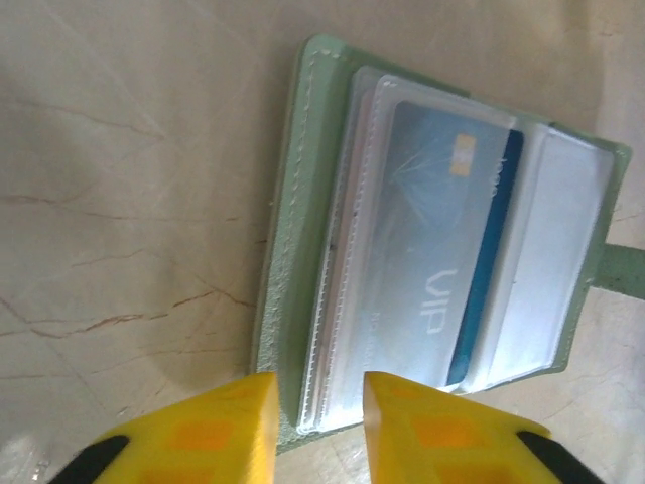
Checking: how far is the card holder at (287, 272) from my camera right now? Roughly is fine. 10cm
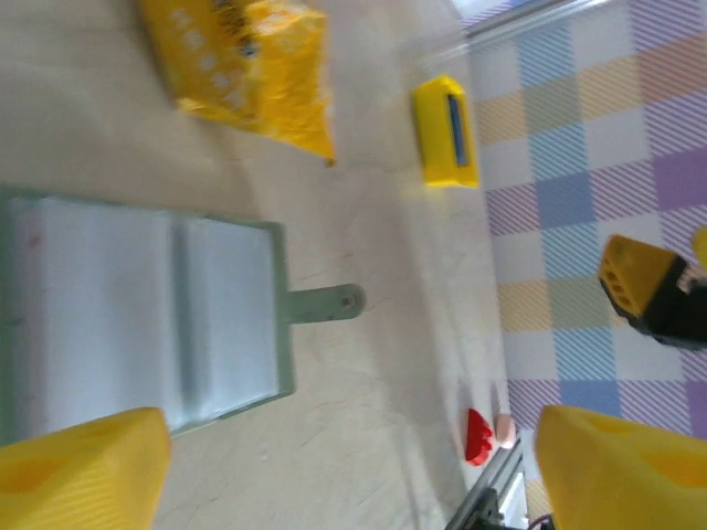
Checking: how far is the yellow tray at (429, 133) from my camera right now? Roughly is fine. 50cm
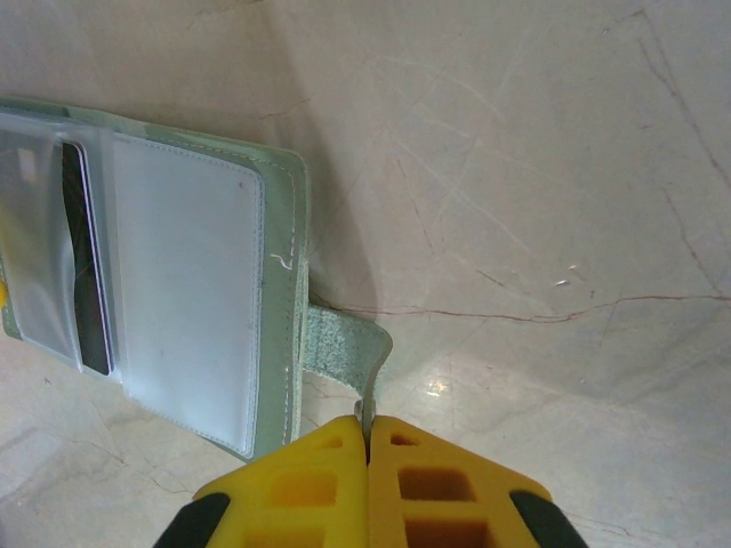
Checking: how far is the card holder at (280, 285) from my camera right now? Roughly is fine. 11cm
